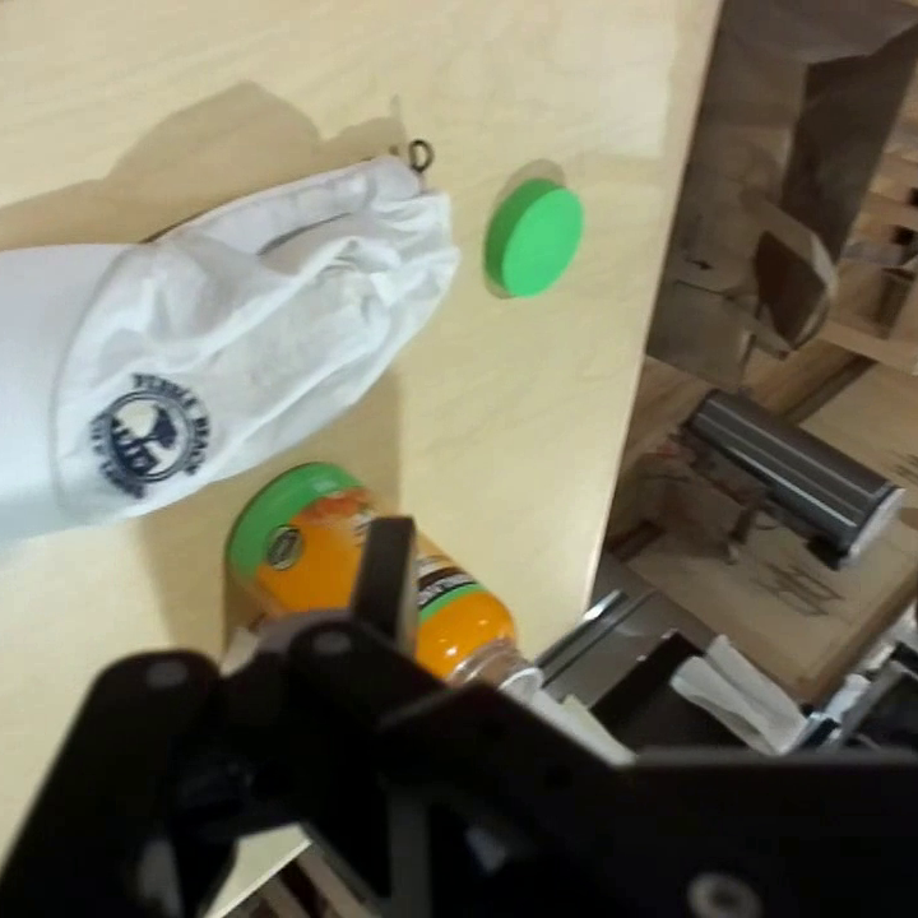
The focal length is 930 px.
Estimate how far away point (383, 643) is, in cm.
11.6
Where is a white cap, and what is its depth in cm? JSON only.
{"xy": [49, 384], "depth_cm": 33.3}
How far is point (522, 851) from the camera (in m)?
0.080
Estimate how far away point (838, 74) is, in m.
0.672
